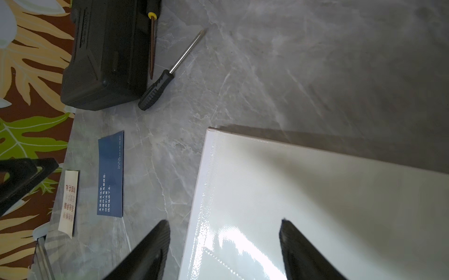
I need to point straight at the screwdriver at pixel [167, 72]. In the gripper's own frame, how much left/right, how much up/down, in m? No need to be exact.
Left: 0.08 m, up: 0.07 m
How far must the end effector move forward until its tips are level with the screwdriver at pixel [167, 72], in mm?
About 181 mm
